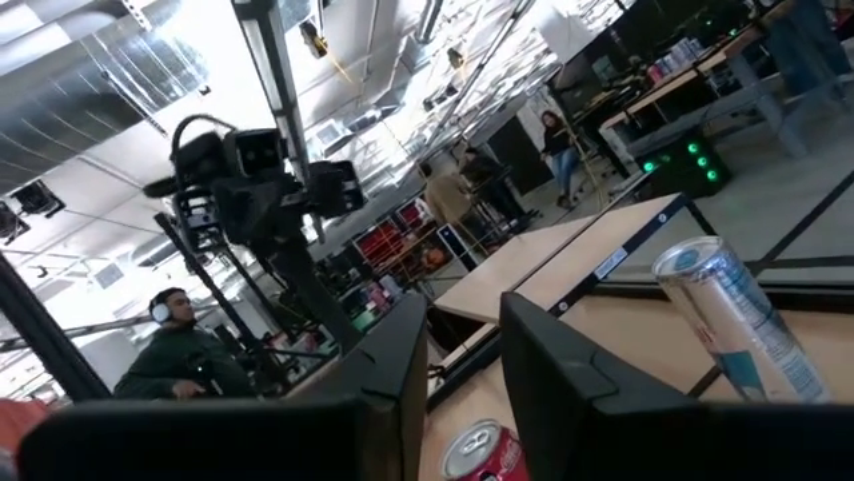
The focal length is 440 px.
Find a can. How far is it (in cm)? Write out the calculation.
Location: (707, 281)
Edge pixels: (710, 352), (773, 307)
Span in the image = √((773 - 710)² + (352 - 307)²) = 77 px
True span ≈ 5.1 cm
Distance = focal length · true span / span in the image = 440 · 5.1 / 77 = 29.1 cm
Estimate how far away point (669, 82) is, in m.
3.45
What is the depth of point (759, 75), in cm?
333.0
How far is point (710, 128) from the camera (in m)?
3.89
